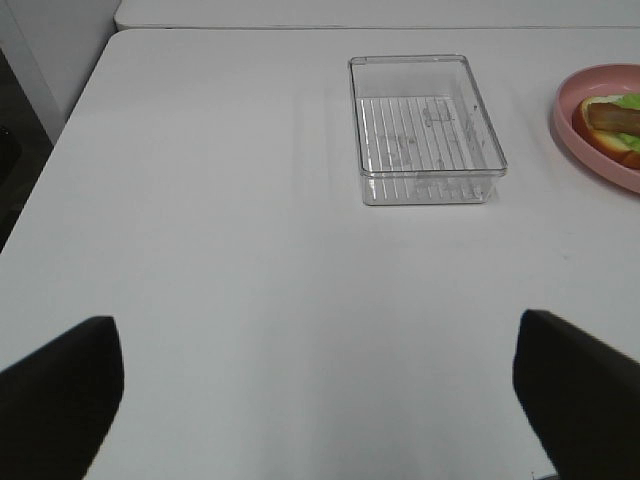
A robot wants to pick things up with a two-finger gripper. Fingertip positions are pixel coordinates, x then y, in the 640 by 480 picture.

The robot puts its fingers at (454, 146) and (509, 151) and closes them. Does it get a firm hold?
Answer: Yes

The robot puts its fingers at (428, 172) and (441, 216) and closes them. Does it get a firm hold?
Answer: Yes

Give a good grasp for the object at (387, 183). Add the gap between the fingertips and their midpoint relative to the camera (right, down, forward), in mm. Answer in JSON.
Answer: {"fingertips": [[452, 129], [497, 127]], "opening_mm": 48, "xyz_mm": [166, -94, 523]}

